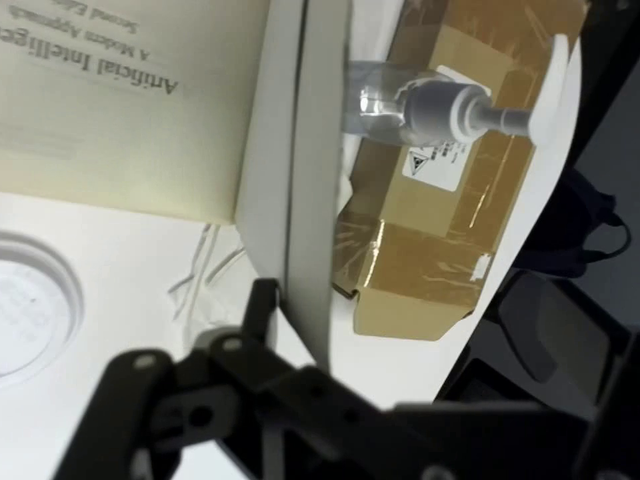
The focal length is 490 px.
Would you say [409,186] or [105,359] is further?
[409,186]

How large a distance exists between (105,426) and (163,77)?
184mm

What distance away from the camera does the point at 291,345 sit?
0.393 metres

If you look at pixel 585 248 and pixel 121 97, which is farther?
pixel 585 248

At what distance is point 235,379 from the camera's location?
104 millimetres

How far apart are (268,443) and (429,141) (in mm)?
187

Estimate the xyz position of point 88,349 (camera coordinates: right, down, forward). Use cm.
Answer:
(-14.2, 6.7, 29.8)

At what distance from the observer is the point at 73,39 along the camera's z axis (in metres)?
0.205

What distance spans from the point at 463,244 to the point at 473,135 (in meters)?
0.174

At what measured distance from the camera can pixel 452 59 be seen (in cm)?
32.7

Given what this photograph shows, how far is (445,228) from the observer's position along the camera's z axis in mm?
372

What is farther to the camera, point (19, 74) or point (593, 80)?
point (593, 80)

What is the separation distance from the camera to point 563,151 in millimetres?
502

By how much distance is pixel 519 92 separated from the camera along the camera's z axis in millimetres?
360

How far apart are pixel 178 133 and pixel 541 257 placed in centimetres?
136.2

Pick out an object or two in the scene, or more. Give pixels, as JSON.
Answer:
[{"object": "cover", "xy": [318, 167]}]

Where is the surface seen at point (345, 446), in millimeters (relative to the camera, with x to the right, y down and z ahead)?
(4, 33, 78)

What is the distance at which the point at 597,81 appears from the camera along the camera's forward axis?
1.797 m
